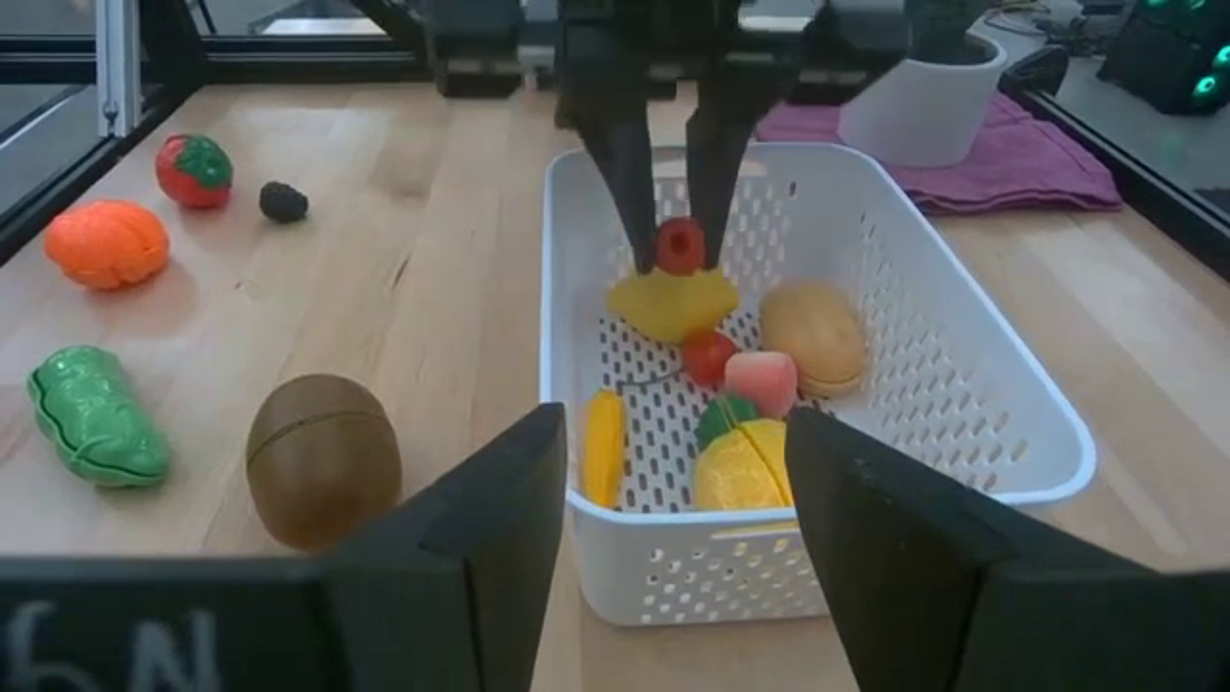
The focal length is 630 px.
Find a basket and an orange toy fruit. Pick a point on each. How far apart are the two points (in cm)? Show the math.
Basket: pixel (958, 400), depth ≈ 22.3 cm
Orange toy fruit: pixel (108, 247), depth ≈ 32.9 cm
Offset across the image ≈ 40.0 cm
Depth offset = 32.9 − 22.3 = 10.6 cm
Total distance = √(offset across the image² + depth offset²) = √(40.0² + 10.6²) = 41.4 cm
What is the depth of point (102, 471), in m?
0.239
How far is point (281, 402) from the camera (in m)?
0.229
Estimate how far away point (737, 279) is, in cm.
33.1
